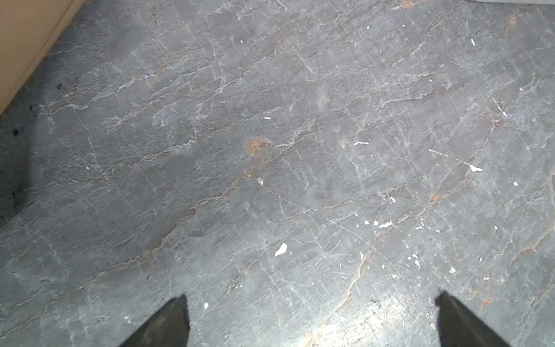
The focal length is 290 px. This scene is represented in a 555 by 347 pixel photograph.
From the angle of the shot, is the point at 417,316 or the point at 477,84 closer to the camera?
the point at 417,316

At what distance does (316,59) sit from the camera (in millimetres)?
267

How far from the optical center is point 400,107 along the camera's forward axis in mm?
275

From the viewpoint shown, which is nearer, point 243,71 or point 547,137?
point 243,71

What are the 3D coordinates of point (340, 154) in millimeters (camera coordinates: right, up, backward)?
(58, 17, -256)

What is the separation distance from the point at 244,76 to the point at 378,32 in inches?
6.04

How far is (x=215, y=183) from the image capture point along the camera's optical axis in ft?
0.769

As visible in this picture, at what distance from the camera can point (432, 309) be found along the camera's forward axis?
25.0 cm

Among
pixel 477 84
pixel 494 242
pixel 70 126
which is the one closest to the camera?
pixel 70 126

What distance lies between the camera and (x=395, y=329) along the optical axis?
0.794 feet

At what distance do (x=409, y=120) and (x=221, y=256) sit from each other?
211 mm

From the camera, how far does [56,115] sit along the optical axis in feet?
0.729

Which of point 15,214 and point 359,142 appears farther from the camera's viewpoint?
point 359,142

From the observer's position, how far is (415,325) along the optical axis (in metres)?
0.246

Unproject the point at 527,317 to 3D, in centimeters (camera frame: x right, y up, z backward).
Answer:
(24.6, -13.2, -26.7)

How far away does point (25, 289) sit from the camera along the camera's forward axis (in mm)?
207

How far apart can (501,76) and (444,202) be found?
178mm

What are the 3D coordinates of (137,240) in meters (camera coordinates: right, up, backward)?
(-0.097, -0.043, -0.220)

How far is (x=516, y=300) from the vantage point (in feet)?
0.876

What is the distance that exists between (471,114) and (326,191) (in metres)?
0.193

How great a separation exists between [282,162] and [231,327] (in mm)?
120

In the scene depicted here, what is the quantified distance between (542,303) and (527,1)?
347 millimetres

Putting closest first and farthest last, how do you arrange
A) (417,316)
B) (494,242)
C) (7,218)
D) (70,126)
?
(7,218) → (70,126) → (417,316) → (494,242)
